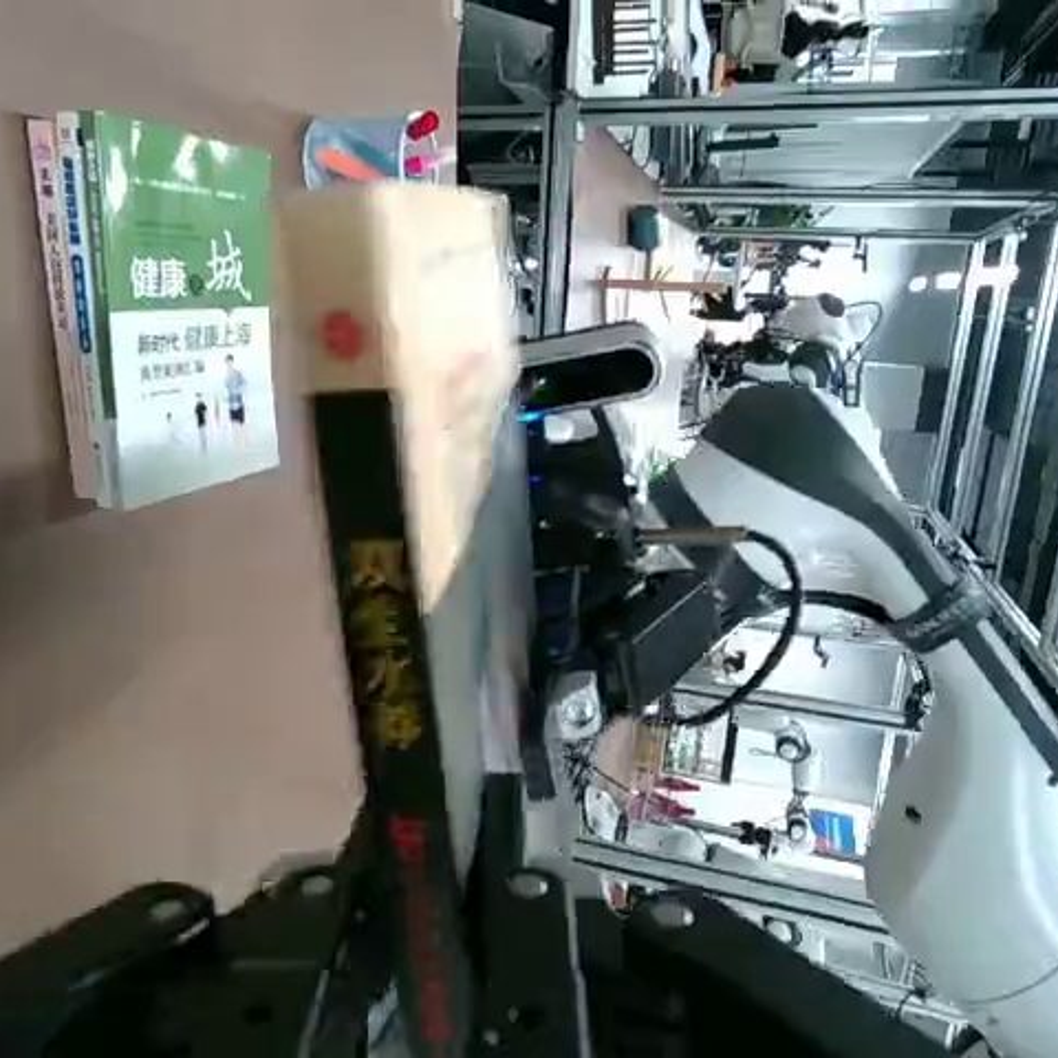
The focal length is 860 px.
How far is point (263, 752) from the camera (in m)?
0.832
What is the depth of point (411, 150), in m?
0.756
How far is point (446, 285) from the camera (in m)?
0.110
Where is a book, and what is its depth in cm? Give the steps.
Location: (42, 144)
Endpoints: (40, 121), (84, 497)
Apparent size = sqrt((84 - 40)^2 + (497 - 121)^2) = 379 px
True size: about 22.6 cm
Distance from the camera = focal length * true size / apparent size = 860 * 22.6 / 379 = 51.3 cm
